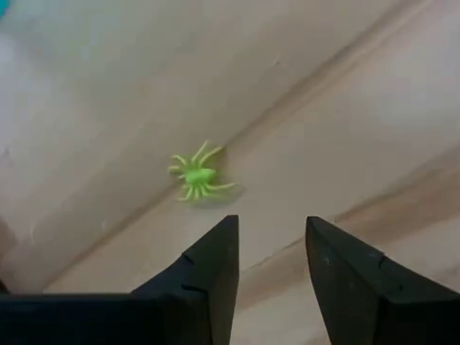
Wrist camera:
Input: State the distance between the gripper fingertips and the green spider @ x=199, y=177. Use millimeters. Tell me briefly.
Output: Distance from the claw tips to the green spider @ x=199, y=177 is estimated at 53mm.
